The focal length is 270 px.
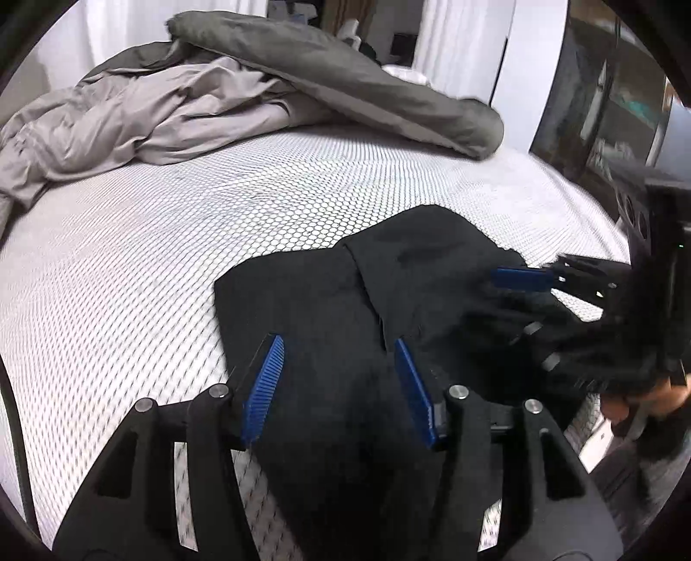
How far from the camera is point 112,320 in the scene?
0.206 metres

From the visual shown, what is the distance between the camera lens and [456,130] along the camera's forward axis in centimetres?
60.0

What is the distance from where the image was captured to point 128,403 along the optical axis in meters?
0.154

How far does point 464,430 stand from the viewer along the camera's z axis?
2.26 inches

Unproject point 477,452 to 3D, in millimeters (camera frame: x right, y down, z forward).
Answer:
(35, 44, 49)

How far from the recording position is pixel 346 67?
51.4 cm

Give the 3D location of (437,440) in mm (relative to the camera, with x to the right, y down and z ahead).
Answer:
(28, 47, 61)

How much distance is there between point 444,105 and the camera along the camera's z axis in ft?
1.874

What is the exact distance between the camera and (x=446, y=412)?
69 mm

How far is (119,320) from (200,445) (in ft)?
0.833

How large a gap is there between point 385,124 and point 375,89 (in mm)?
97

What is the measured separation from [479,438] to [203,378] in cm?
20.4

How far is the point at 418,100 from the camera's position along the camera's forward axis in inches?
21.68

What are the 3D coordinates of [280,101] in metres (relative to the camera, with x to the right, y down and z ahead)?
(-0.154, -0.452, 0.576)

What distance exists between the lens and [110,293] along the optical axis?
23.0cm
